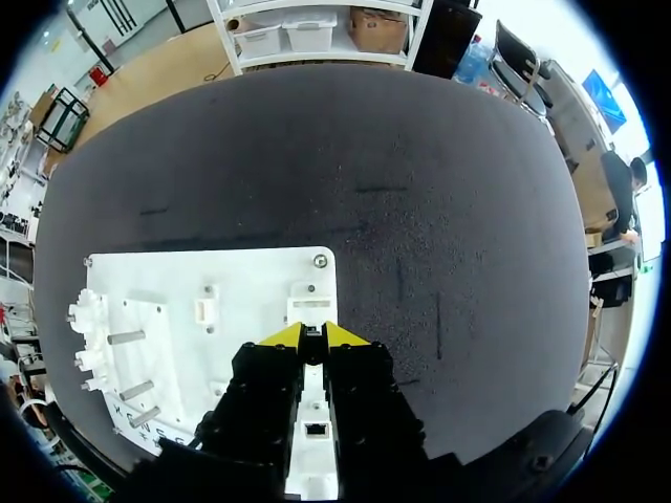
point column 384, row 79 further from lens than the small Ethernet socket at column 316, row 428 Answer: yes
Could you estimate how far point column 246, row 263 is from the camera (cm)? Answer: 15.5 cm
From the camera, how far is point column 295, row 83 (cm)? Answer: 19.9 cm
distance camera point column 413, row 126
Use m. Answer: 0.188 m
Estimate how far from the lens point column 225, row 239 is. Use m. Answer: 0.167 m
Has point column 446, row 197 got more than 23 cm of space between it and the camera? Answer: no
